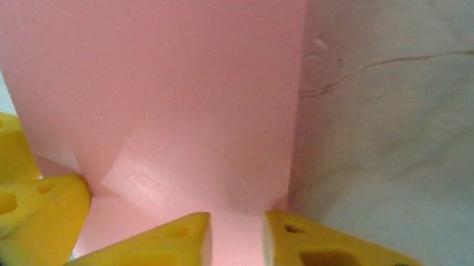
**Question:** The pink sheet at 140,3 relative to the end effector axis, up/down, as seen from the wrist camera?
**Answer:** Up by 0.054 metres

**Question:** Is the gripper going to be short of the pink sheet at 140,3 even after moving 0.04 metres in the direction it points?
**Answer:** No

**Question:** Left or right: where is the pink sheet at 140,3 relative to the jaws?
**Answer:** Left

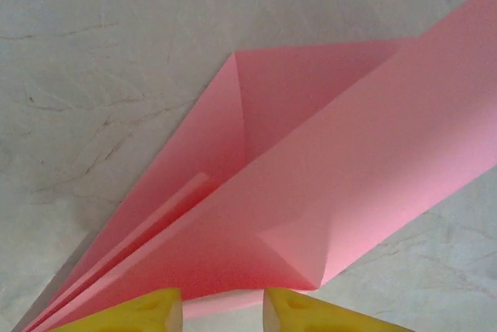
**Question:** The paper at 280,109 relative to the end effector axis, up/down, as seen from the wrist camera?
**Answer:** Up by 0.037 metres

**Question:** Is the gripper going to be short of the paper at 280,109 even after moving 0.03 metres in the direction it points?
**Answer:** Yes

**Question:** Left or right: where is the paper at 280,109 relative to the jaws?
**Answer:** Right

